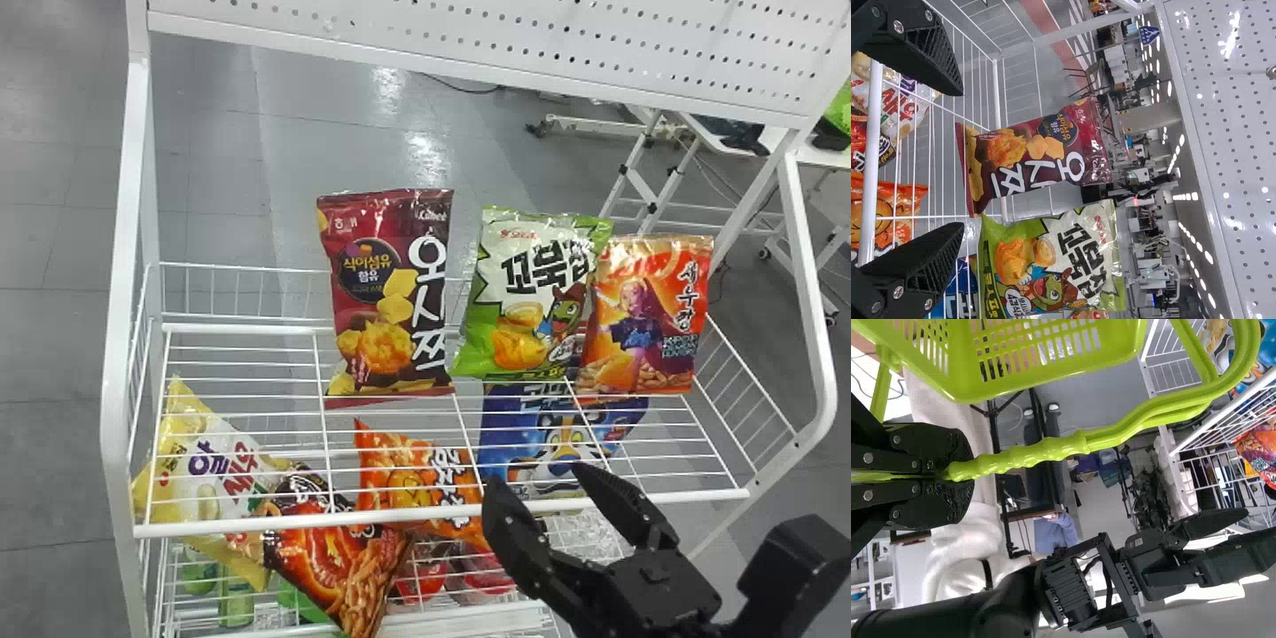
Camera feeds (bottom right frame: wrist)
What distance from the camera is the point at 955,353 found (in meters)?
0.32

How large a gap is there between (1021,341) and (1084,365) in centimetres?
9.3

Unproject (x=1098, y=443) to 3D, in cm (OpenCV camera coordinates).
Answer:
(2.0, -1.8, 14.9)

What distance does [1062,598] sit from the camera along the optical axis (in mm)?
275

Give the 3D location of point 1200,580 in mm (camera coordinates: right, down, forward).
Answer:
(127, 97, 239)

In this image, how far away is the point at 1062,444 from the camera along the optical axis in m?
0.15

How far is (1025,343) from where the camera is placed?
347 mm

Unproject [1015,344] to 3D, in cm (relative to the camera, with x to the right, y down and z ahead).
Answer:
(-6.4, -17.7, 35.0)

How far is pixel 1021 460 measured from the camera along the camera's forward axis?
15.5 centimetres

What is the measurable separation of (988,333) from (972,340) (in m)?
0.02

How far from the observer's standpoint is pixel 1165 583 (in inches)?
10.08

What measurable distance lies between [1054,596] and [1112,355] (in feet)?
0.96

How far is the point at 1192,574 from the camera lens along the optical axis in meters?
0.24

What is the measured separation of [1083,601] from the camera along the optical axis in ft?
0.89

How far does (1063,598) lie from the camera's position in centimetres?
27.5
